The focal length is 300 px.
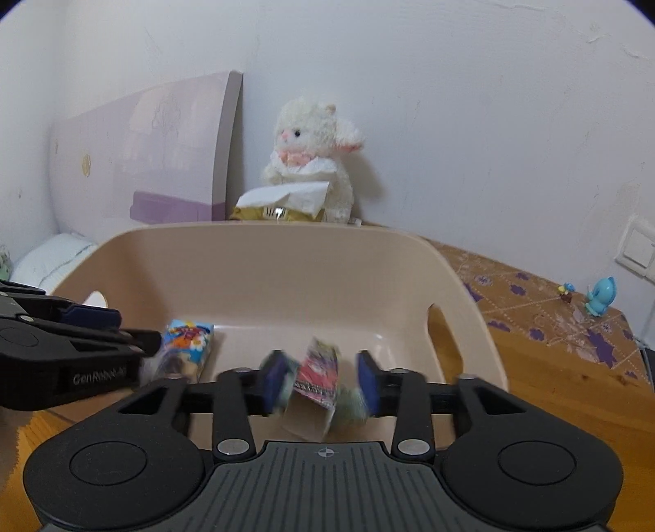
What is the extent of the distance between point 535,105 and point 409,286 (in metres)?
0.38

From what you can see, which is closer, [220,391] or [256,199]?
[220,391]

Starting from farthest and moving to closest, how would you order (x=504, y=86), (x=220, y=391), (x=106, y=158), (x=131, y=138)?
(x=106, y=158) > (x=131, y=138) > (x=504, y=86) > (x=220, y=391)

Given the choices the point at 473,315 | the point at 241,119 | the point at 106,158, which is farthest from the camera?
the point at 106,158

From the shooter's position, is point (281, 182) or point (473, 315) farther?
point (281, 182)

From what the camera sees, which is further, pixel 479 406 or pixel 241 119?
pixel 241 119

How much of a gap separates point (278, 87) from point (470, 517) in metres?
0.66

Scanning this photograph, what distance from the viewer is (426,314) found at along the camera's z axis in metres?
0.24

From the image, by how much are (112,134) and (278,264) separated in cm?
90.2

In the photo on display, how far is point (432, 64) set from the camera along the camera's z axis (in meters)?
0.37

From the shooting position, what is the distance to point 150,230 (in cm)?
25.4

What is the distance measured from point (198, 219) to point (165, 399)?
2.101 ft

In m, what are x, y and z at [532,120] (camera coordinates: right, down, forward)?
(0.325, -0.263, 0.343)

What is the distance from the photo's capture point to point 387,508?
4.1 cm

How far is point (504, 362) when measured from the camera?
11.69 inches

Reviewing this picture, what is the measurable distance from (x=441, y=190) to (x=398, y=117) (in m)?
0.15

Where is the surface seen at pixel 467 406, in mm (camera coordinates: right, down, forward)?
(38, 32, 71)

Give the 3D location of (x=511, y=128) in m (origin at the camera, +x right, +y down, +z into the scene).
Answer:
(0.295, -0.251, 0.369)

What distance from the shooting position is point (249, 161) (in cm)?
62.9

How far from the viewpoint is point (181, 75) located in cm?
57.9

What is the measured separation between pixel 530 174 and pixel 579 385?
329 mm

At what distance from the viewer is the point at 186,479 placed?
45 millimetres

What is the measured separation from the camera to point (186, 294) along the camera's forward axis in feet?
0.97
